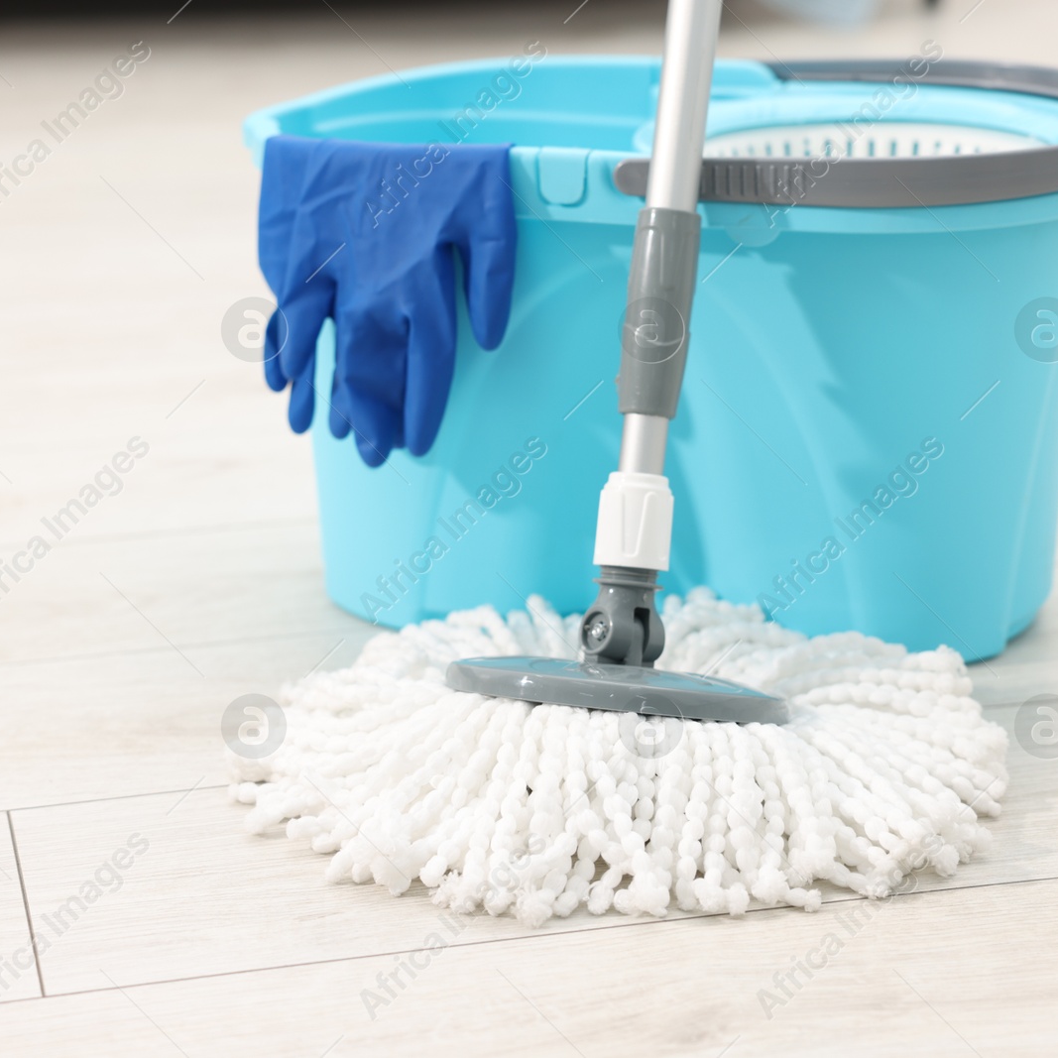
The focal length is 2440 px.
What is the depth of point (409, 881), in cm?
110.8
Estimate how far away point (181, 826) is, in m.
1.17
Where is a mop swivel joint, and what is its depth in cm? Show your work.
Location: (624, 619)
Opposite edges: (619, 663), (630, 566)
Span in the image = sqrt((630 - 619)^2 + (663 - 566)^2) = 98 px
Real span: about 4.7 cm
Distance = focal length * real span / span in the image = 2440 * 4.7 / 98 = 117.0 cm
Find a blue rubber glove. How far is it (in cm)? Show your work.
Location: (381, 277)
Opposite edges: (362, 457), (397, 146)
Span in the image = sqrt((397 - 362)^2 + (457 - 146)^2) = 313 px
Real span: about 16.1 cm
Distance = focal length * real span / span in the image = 2440 * 16.1 / 313 = 125.5 cm
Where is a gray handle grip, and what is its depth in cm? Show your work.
Location: (658, 311)
Opposite edges: (646, 414), (671, 209)
Span in the image = sqrt((671 - 646)^2 + (414 - 209)^2) = 207 px
Real span: about 9.9 cm
Distance = focal length * real span / span in the image = 2440 * 9.9 / 207 = 116.7 cm
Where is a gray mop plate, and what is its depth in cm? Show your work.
Location: (616, 689)
Opposite edges: (447, 673), (786, 708)
Span in the image = sqrt((786 - 447)^2 + (708 - 673)^2) = 341 px
Real span: about 16.0 cm
Distance = focal length * real span / span in the image = 2440 * 16.0 / 341 = 114.5 cm
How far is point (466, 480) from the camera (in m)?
1.32
